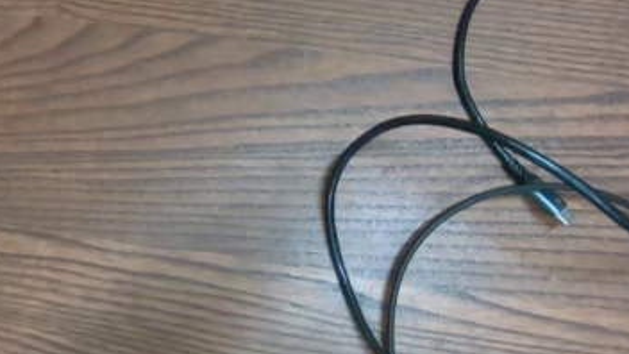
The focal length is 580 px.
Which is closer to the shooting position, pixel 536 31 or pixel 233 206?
pixel 233 206

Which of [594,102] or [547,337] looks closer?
[547,337]

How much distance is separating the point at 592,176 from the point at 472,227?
0.071m

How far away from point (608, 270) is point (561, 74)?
10.9 centimetres

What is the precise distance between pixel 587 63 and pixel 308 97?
0.154 meters

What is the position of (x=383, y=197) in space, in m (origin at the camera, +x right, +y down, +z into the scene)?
(0.036, 0.011, 0.316)

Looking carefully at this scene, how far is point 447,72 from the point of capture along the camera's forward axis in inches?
13.17

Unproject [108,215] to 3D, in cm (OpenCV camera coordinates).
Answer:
(-11.1, 2.0, 30.1)

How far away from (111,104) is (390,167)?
0.156 metres

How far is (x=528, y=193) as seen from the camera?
1.065ft

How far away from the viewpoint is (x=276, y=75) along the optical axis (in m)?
0.326

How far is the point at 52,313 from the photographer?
0.942 feet

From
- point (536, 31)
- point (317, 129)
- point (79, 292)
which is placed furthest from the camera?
point (536, 31)

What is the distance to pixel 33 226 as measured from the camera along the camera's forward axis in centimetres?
29.6

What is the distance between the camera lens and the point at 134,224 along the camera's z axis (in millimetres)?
301

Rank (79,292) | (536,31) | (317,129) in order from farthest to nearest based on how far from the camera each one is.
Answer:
(536,31) > (317,129) > (79,292)

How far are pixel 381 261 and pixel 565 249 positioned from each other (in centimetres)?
9.7

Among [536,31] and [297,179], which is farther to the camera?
[536,31]

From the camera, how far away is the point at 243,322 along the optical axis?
11.63 inches

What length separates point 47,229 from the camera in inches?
11.67

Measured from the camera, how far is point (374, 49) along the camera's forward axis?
1.095ft

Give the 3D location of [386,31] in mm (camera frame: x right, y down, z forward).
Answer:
(39, -80, 337)

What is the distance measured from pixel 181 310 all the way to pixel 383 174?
0.424 feet
